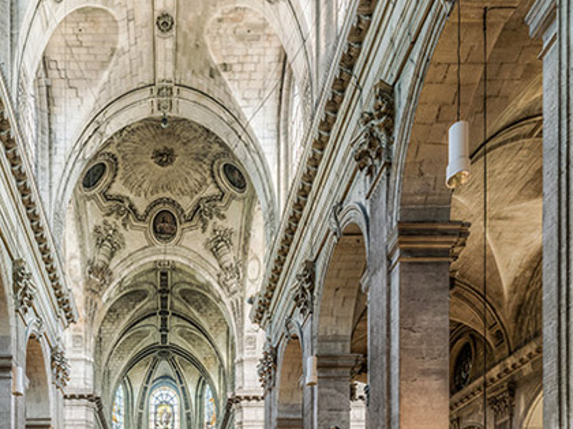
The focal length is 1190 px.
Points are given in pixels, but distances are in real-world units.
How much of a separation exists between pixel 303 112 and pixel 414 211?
1385 centimetres

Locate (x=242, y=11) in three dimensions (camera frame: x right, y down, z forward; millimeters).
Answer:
(-1283, -5810, 34206)

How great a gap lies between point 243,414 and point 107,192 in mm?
10674

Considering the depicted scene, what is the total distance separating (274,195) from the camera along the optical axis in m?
37.1

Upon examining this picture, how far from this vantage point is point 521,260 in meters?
30.5

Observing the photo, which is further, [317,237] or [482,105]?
[317,237]

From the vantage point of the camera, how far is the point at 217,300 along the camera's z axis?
53.7 m

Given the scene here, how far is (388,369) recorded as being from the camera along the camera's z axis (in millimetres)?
17690

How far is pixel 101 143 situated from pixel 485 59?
25.7 meters

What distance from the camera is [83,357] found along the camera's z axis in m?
50.9

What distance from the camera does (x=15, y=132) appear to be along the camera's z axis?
26.2m

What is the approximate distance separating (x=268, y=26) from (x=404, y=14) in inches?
690

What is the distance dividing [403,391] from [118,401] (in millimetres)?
54318

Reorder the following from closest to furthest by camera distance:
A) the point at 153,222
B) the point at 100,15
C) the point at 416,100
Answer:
the point at 416,100 < the point at 100,15 < the point at 153,222

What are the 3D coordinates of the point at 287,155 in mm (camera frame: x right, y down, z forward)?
(-1, -1733, 35500)

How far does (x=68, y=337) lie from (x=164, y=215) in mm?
6760

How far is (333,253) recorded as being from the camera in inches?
948

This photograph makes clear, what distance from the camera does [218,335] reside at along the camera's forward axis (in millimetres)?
62233

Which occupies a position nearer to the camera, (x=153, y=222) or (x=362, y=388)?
(x=362, y=388)

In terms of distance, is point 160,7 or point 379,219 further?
point 160,7

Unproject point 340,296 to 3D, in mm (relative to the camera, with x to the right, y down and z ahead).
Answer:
(1142, 1768, 25972)

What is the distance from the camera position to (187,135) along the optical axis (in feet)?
147

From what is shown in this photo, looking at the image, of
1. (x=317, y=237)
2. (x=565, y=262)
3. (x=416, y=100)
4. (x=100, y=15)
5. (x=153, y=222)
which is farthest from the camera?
(x=153, y=222)
